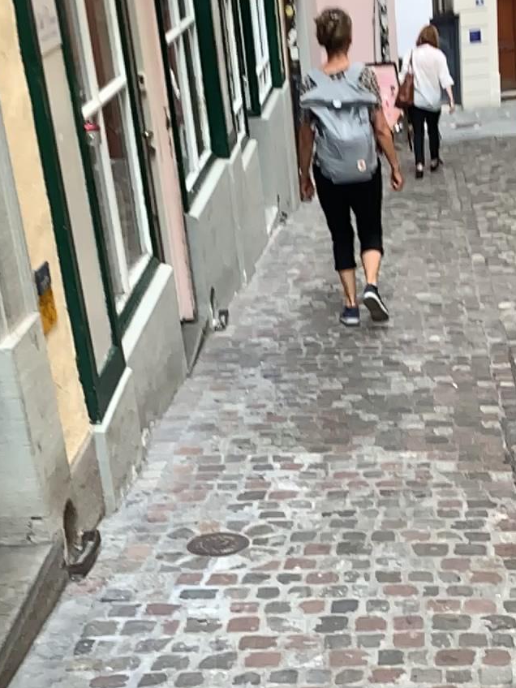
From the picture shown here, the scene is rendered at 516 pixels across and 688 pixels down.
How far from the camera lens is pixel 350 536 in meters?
4.05

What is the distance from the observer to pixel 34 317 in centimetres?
360

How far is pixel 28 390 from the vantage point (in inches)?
138

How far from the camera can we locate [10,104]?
3.56m

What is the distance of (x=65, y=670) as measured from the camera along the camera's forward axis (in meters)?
3.26

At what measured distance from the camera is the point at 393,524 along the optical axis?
13.6 ft

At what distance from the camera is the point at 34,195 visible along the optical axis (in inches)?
146
